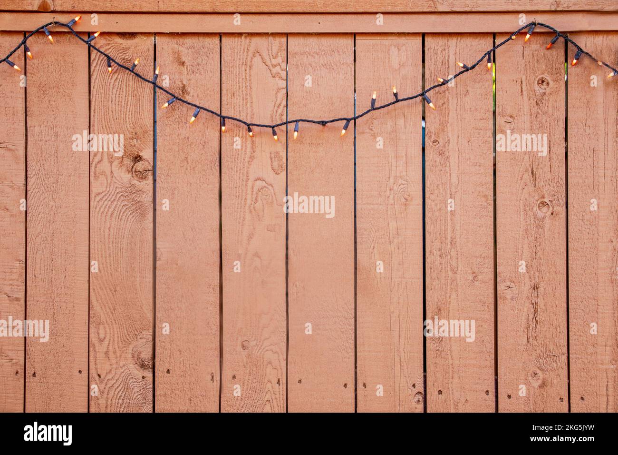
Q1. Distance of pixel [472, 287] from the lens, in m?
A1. Its depth is about 0.96 metres.

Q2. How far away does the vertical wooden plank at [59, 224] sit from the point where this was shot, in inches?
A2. Estimated at 38 inches.

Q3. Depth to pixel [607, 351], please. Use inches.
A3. Somewhere near 38 inches.

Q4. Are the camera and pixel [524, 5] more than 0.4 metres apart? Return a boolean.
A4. True

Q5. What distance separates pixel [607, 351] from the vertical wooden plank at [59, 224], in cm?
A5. Around 121 centimetres, point to point.

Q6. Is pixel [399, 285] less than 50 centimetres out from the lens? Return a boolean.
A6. False

